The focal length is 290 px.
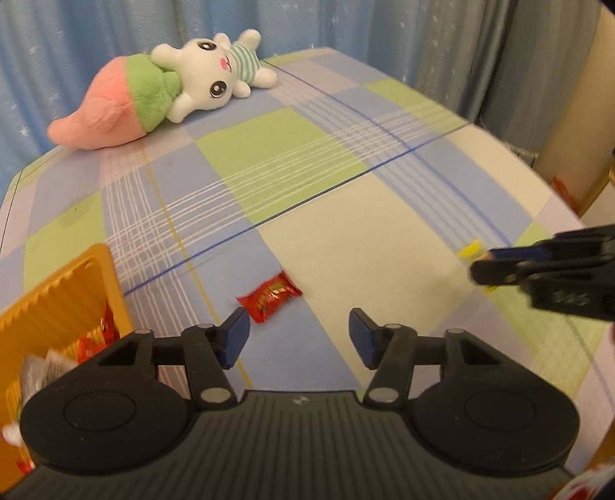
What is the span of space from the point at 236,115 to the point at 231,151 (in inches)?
3.55

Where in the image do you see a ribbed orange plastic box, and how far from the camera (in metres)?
(58, 304), 0.176 metres

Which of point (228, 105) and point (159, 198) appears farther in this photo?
point (228, 105)

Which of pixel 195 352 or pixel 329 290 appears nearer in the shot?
pixel 195 352

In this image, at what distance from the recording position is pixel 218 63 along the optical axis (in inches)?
13.81

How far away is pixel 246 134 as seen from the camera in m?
0.361

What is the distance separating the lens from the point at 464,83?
37.75 inches

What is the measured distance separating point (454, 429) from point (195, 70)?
45.0 centimetres

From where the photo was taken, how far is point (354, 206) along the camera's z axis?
0.289m

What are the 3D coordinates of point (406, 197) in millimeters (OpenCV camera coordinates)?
(116, -51, 295)

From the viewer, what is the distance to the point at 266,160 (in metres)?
0.329

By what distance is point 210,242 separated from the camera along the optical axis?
266mm

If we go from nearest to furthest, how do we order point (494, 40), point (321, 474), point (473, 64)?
point (321, 474) → point (494, 40) → point (473, 64)

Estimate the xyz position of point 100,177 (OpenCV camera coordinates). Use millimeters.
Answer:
(-286, -95, 331)

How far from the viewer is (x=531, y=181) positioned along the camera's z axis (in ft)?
1.024

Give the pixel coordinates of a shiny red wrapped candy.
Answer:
[271, 295]

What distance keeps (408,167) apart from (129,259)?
33.0 centimetres

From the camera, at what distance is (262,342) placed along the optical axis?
0.214m

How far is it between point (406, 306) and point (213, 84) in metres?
0.382
